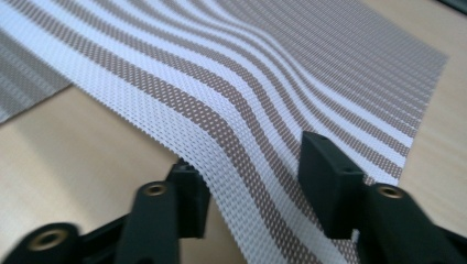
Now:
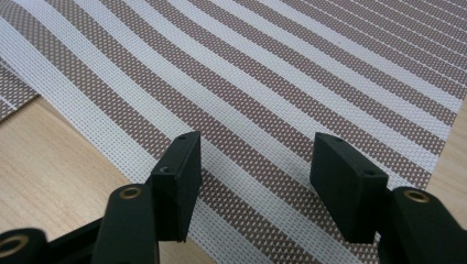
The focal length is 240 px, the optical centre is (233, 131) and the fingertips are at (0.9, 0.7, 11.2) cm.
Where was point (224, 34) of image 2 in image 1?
[217, 48]
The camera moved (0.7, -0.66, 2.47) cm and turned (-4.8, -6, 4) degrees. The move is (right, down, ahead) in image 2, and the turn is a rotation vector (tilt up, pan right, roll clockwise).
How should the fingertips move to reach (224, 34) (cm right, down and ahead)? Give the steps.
Same point in image 1: (217, 48)
Lens distortion: too large to triangulate
Depth ≈ 15.0 cm
Right of the camera = (x - centre x) × depth / focal length = (224 - 233) × 15.0 / 240 = -0.6 cm
Down from the camera = (y - centre y) × depth / focal length = (34 - 131) × 15.0 / 240 = -6.1 cm
From the fingertips = (right, down, depth) - fingertips = (-0.6, -6.1, 15.0) - (0.9, 0.7, 11.2) = (-1.5, -6.8, 3.8) cm
Between the fingers? no
